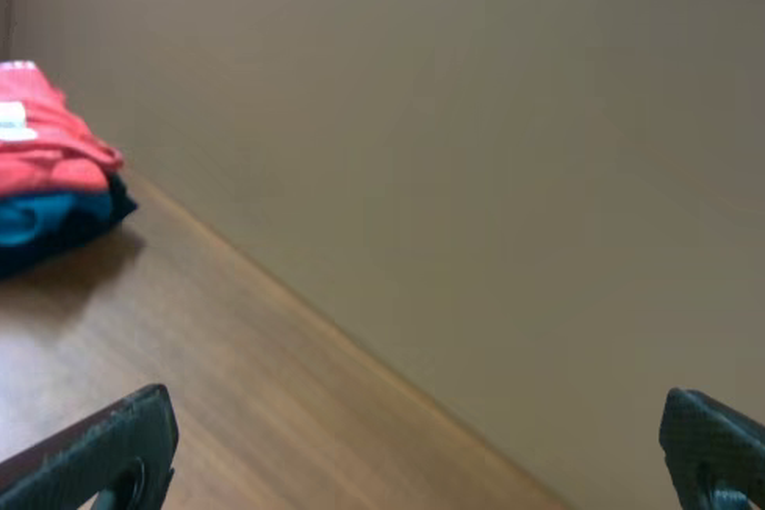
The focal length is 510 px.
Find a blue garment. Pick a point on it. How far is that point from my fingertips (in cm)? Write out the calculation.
Where the fingertips would meet: pixel (428, 413), depth ≈ 9.5 cm
Blue garment: pixel (8, 221), depth ≈ 48.9 cm
Ahead = object depth - fingertip depth = 48.9 - 9.5 = 39.4 cm
Right of the fingertips ≈ -41.0 cm
Down from the fingertips ≈ -4.0 cm
Straight-line distance = √(ahead² + right² + down²) = √(39.4² + (-41.0)² + (-4.0)²) = 57.0 cm
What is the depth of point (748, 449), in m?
0.072
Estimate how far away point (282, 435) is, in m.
0.529
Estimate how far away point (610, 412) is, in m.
0.559
